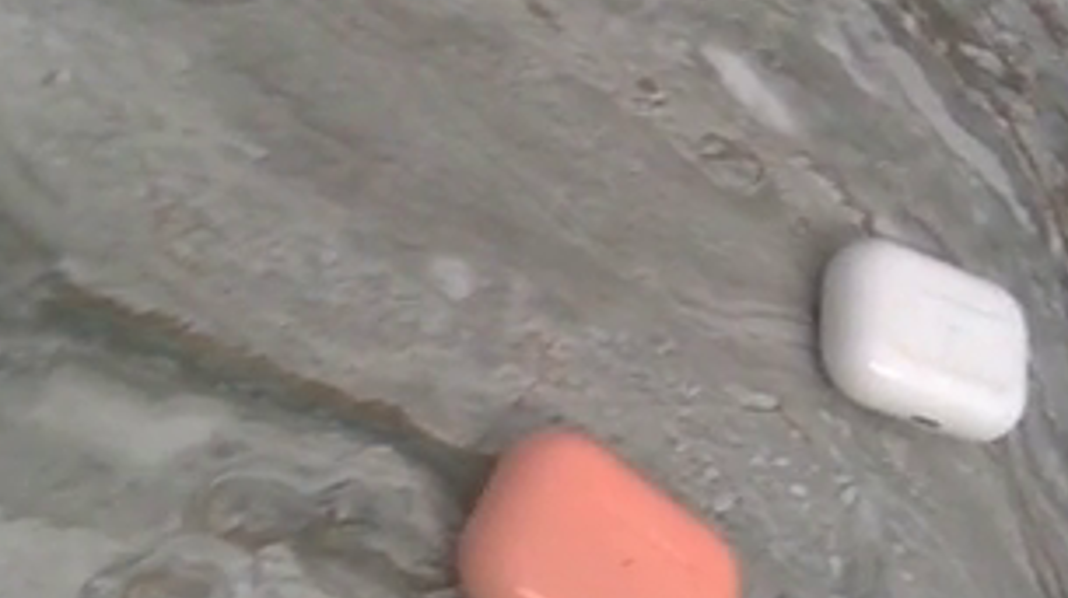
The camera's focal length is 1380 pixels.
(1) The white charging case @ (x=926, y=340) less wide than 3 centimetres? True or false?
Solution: False
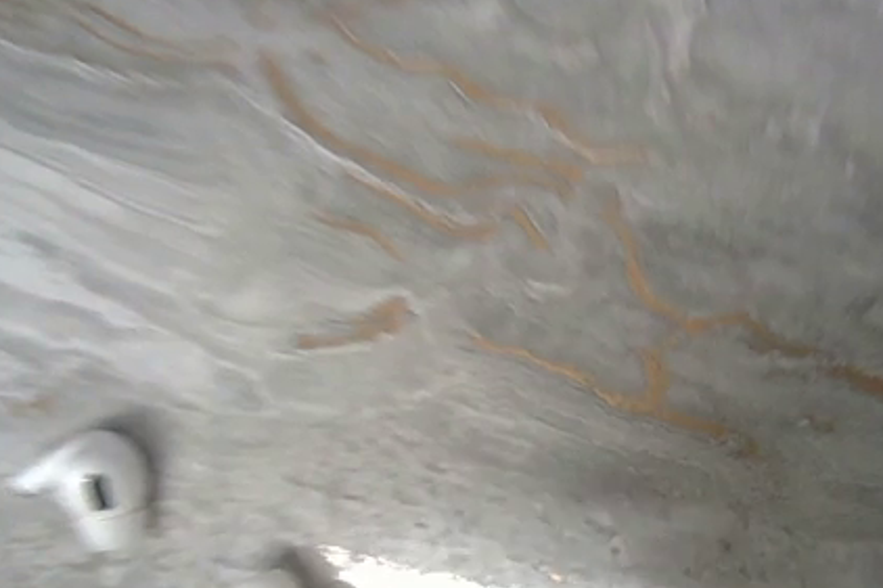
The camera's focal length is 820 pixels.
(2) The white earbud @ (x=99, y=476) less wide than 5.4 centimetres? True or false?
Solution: True
